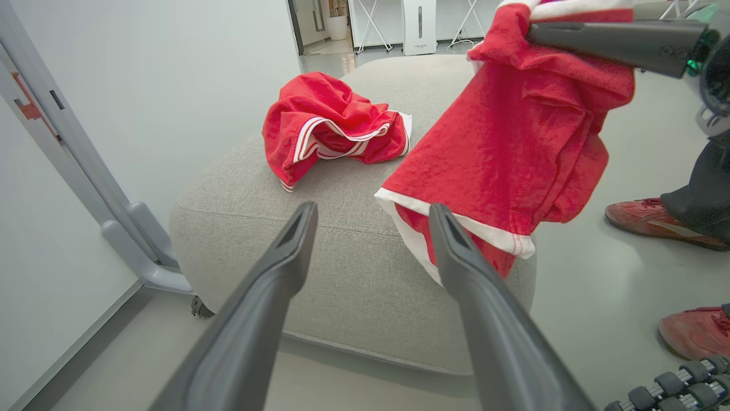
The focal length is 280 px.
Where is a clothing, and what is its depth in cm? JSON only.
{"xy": [325, 124], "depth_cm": 33.2}
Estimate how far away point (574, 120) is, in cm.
16.1
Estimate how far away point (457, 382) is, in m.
0.47
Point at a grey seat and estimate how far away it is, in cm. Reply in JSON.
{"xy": [371, 309], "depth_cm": 34.3}
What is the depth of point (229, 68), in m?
0.88
